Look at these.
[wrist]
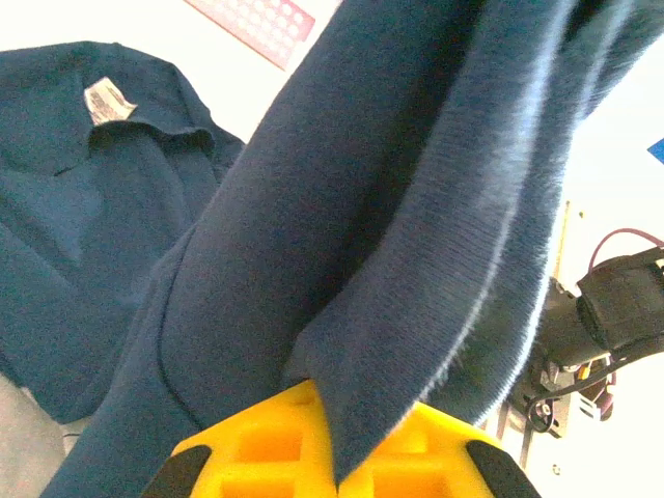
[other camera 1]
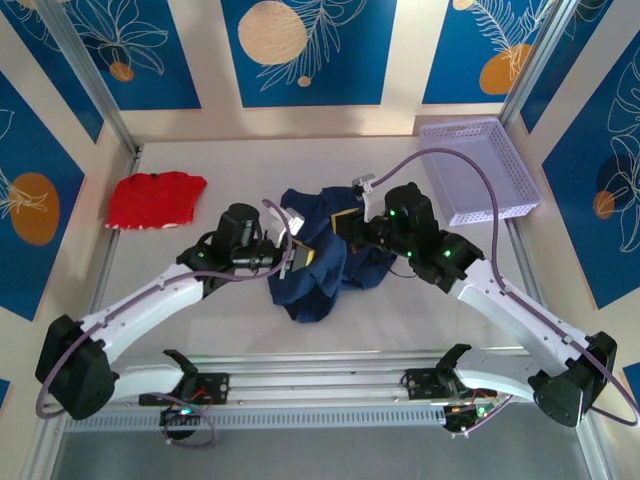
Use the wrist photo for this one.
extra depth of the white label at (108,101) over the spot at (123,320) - 4.2 in
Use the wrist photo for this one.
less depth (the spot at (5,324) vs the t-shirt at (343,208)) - The t-shirt at (343,208)
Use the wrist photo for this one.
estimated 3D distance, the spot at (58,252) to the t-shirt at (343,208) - 9.4 in
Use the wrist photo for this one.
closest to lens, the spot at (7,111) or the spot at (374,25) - The spot at (374,25)
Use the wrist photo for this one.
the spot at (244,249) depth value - 3.4 in
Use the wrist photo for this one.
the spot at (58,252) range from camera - 9.7 in
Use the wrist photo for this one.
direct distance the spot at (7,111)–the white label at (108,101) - 2.9 in
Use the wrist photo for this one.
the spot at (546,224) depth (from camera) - 2.4 in
